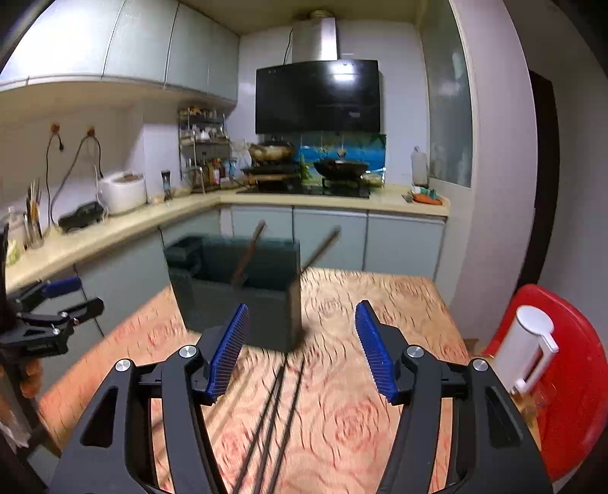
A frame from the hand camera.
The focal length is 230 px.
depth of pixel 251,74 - 1416 millimetres
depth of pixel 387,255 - 1087 millimetres
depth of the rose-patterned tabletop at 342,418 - 230 millimetres
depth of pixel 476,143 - 576 millimetres
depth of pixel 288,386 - 282 millimetres
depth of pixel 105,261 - 603 millimetres
